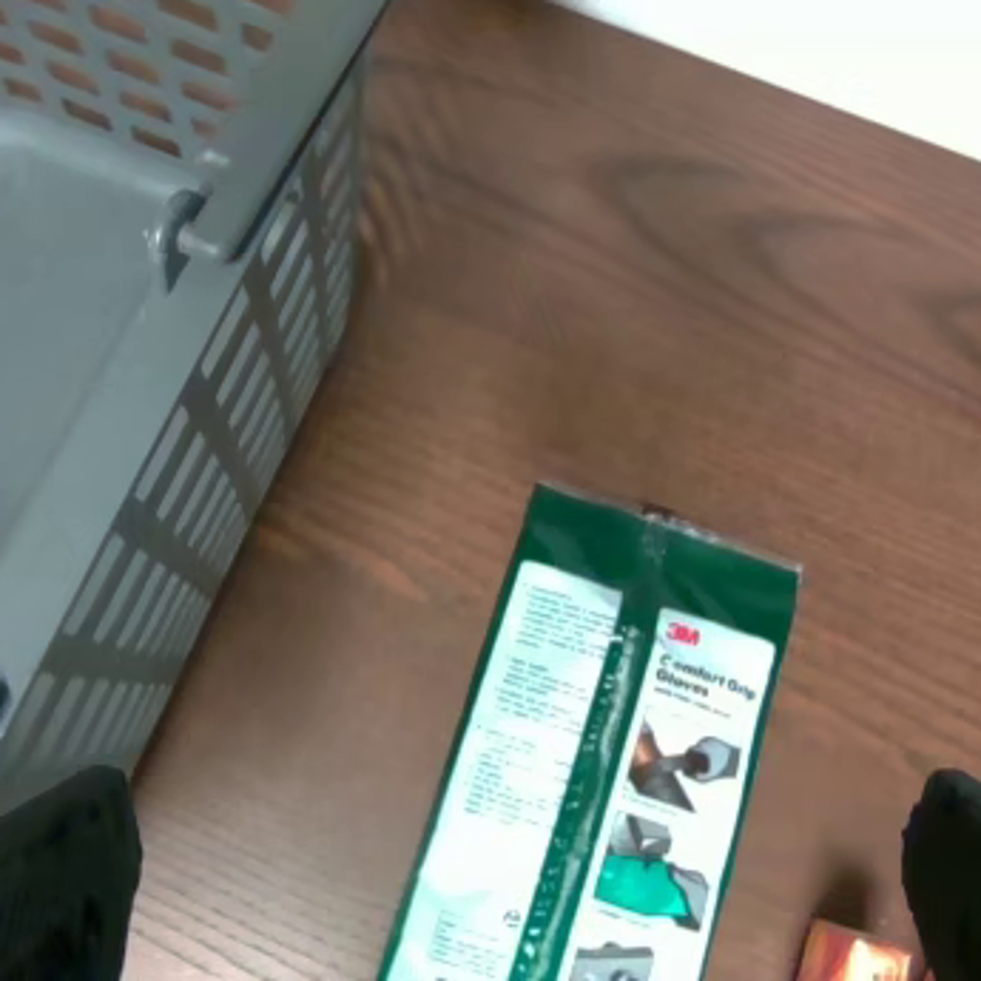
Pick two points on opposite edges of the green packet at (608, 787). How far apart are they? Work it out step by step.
Physical size ≈ 13.5 cm
Endpoints: (457, 739), (739, 829)
Size in pixels = sqrt((739 - 457)^2 + (829 - 739)^2) = 296 px
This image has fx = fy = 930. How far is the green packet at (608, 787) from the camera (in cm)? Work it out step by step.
Distance = focal length * physical size / size in pixels = 930 * 13.5 / 296 = 42.4 cm
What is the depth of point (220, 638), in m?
0.43
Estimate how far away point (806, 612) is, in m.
0.46
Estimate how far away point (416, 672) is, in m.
0.43
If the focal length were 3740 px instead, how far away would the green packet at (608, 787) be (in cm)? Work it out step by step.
Distance = focal length * physical size / size in pixels = 3740 * 13.5 / 296 = 170.6 cm
